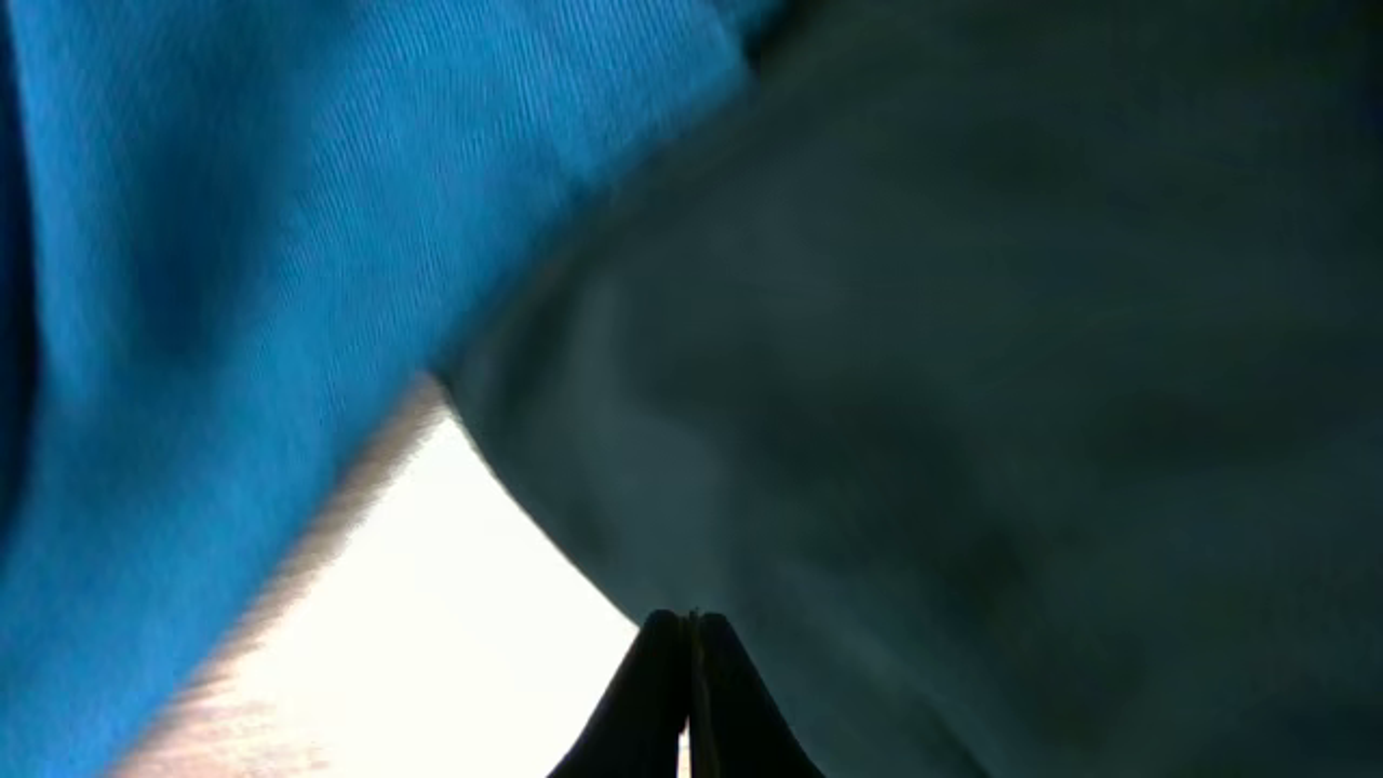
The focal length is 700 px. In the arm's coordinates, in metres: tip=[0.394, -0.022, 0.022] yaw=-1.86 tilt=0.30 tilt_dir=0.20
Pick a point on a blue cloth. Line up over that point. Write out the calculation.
Blue cloth: at (294, 169)
Where the gripper would land: (711, 548)
Error right in the picture: about -0.074 m
Error up in the picture: about 0.068 m
Picture right, in the arm's axes = (cos(yaw), sin(yaw)) = (cos(-1.86), sin(-1.86)) = (-0.285, -0.958)
Picture up, in the arm's axes = (-sin(yaw), cos(yaw)) = (0.958, -0.285)
Move = error right * picture right + error up * picture up = -0.074 * (-0.285, -0.958) + 0.068 * (0.958, -0.285) = (0.086, 0.052) m
Target = tip + move = (0.394, -0.022) + (0.086, 0.052) = (0.480, 0.030) m
Length of the move = sqrt(0.086^2 + 0.052^2) = 0.100 m
Lined up to begin with (within 0.02 m)? 0.100 >= 0.02, so no
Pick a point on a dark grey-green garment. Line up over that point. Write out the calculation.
Dark grey-green garment: at (919, 398)
Where the gripper would land: (711, 548)
Error right in the picture: about 0.034 m
Error up in the picture: about 0.029 m
Picture right, in the arm's axes = (cos(yaw), sin(yaw)) = (cos(-1.86), sin(-1.86)) = (-0.285, -0.958)
Picture up, in the arm's axes = (-sin(yaw), cos(yaw)) = (0.958, -0.285)
Move = error right * picture right + error up * picture up = 0.034 * (-0.285, -0.958) + 0.029 * (0.958, -0.285) = (0.018, -0.041) m
Target = tip + move = (0.394, -0.022) + (0.018, -0.041) = (0.412, -0.063) m
Length of the move = sqrt(0.018^2 + (-0.041)^2) = 0.045 m
Lined up to begin with (within 0.02 m)? 0.045 >= 0.02, so no
